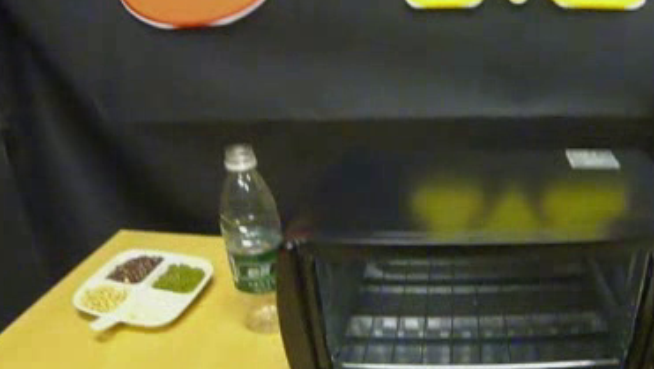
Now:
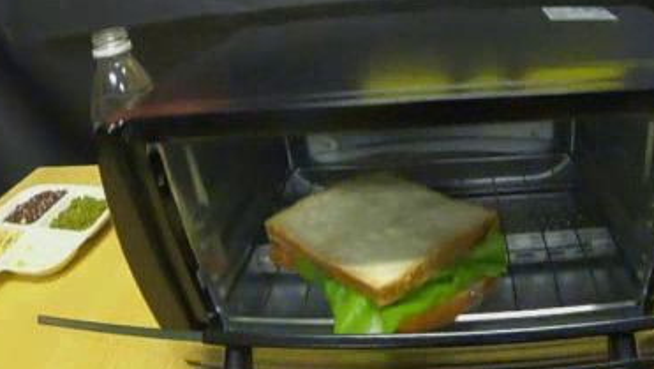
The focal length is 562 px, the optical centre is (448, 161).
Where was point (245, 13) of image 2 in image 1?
[321, 118]
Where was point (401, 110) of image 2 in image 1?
[482, 249]
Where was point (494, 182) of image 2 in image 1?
[525, 282]
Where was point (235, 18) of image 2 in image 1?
[312, 122]
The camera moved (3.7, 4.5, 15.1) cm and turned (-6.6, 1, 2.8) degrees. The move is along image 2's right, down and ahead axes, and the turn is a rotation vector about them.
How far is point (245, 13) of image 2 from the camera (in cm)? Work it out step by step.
In image 1: (321, 118)
Lens distortion: too large to triangulate
Depth ≈ 57.8 cm
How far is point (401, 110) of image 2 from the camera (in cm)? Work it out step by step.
In image 1: (482, 249)
Lens distortion: too large to triangulate
Depth ≈ 21.6 cm
